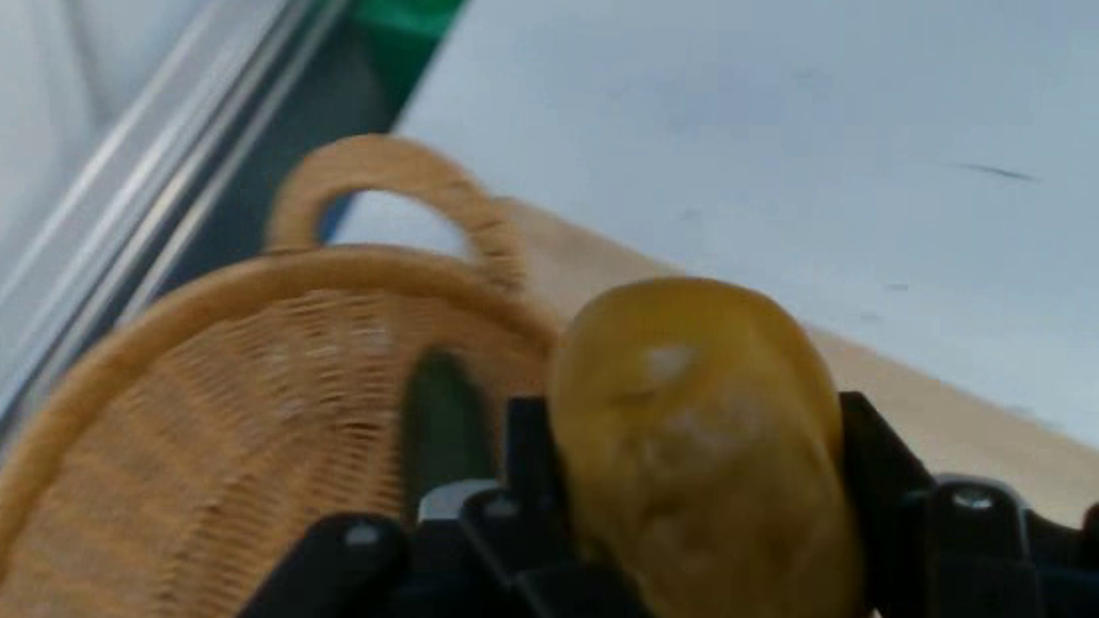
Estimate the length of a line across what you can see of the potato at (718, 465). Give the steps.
Real span ≈ 3.7 cm
Edge pixels: (569, 487), (839, 448)
Apparent span = √((839 − 569)² + (487 − 448)²) = 273 px
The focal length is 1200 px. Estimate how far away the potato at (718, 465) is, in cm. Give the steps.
Distance from the camera = focal length × real span ÷ apparent span = 1200 × 3.7 ÷ 273 = 16.3 cm
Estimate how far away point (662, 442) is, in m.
0.149
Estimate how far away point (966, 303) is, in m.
0.525
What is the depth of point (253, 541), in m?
0.510
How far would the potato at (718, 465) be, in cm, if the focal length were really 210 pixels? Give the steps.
Distance from the camera = focal length × real span ÷ apparent span = 210 × 3.7 ÷ 273 = 2.8 cm
